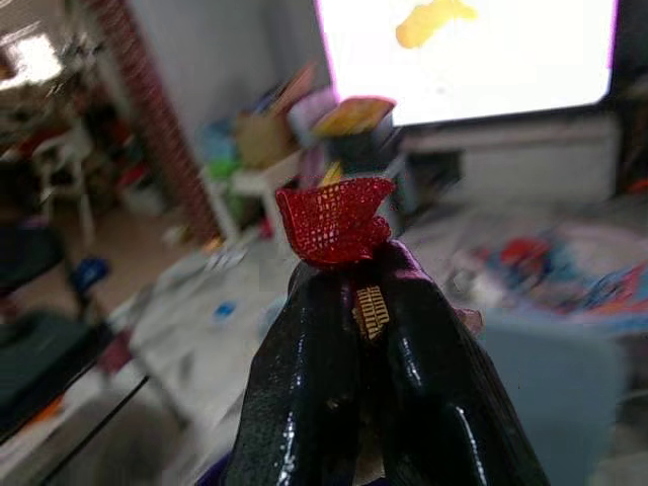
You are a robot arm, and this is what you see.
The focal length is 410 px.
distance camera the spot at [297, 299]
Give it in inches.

2.7 in

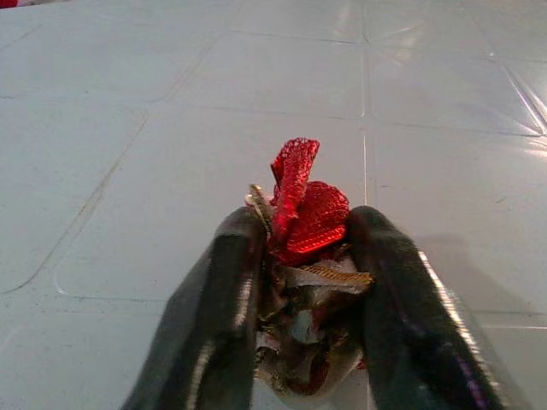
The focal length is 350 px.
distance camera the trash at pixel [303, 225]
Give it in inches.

3.5 in

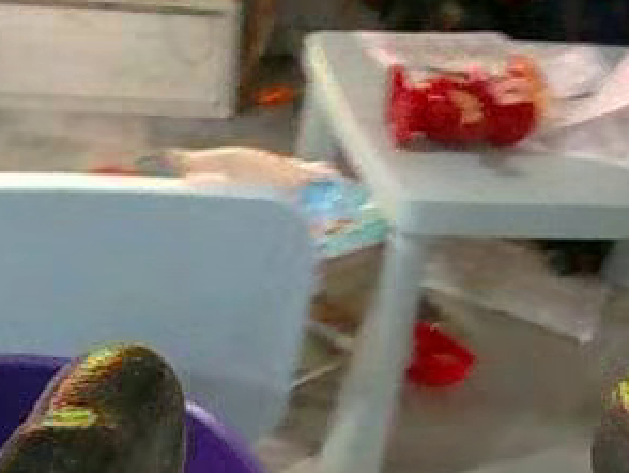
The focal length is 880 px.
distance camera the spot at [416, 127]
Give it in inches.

40.3 in

